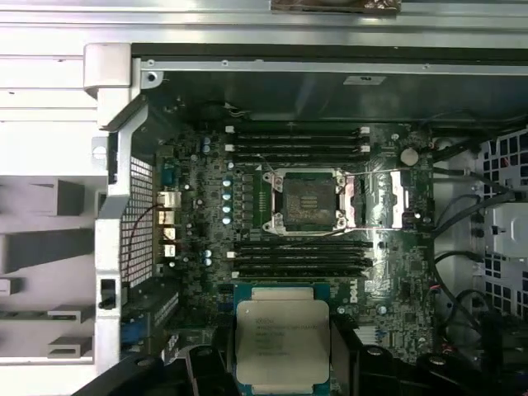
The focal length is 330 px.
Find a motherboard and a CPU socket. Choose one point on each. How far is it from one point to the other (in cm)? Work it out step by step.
Motherboard: at (277, 206), depth ≈ 36.7 cm
CPU socket: at (310, 197), depth ≈ 36.7 cm
Difference across the image ≈ 3.8 cm
Depth difference = 36.7 − 36.7 = 0.0 cm
Distance = √(difference across the image² + depth difference²) = √(3.8² + 0.0²) = 3.8 cm
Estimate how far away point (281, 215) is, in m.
0.366
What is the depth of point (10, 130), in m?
0.383
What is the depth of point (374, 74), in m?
0.231
